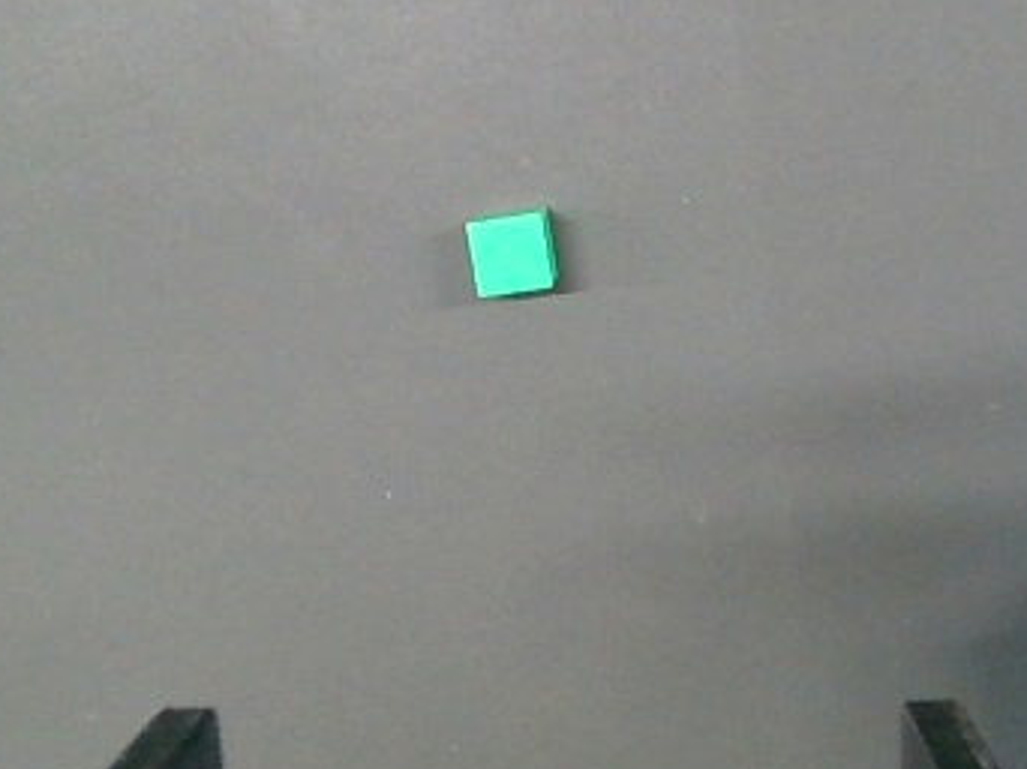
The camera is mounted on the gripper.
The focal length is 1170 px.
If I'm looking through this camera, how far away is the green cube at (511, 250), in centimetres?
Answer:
53.7
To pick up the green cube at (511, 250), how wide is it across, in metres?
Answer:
0.040
